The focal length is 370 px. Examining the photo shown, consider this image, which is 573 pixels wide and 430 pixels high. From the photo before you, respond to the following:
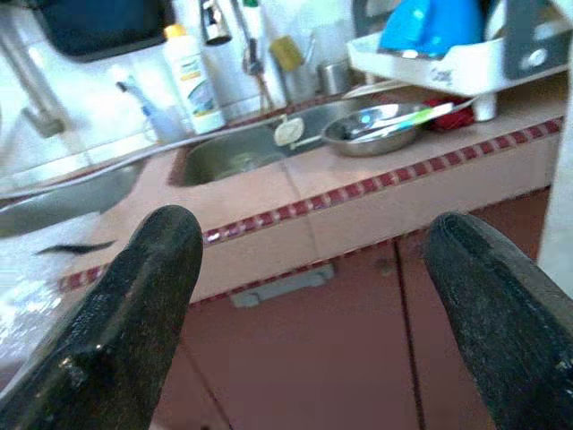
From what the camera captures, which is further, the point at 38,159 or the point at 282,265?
the point at 38,159

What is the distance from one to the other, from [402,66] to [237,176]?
0.300 m

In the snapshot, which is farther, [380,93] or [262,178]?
[380,93]

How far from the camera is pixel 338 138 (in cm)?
49.4

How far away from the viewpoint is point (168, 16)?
2.484ft

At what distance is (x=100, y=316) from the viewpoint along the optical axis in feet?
0.196

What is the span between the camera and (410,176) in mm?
392

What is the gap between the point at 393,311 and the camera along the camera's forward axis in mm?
556

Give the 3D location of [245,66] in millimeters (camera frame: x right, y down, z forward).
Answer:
(-97, -338, 827)

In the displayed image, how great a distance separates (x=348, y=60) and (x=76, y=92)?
62.1cm

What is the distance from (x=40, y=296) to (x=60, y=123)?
60.1cm

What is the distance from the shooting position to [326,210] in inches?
15.33

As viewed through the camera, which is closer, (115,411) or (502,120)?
(115,411)

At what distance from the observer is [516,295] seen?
0.066 metres

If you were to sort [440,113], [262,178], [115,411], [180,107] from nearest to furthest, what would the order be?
1. [115,411]
2. [440,113]
3. [262,178]
4. [180,107]

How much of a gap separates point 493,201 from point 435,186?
0.270 ft

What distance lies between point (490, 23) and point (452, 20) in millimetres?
43

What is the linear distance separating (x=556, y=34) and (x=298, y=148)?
0.525m

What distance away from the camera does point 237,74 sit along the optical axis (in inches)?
33.52

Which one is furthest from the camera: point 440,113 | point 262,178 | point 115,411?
point 262,178

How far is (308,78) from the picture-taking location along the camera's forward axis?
81.6 cm

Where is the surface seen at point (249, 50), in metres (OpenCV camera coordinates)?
(-0.083, -0.349, 0.770)

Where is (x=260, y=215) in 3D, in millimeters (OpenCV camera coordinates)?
(-30, 1, 394)
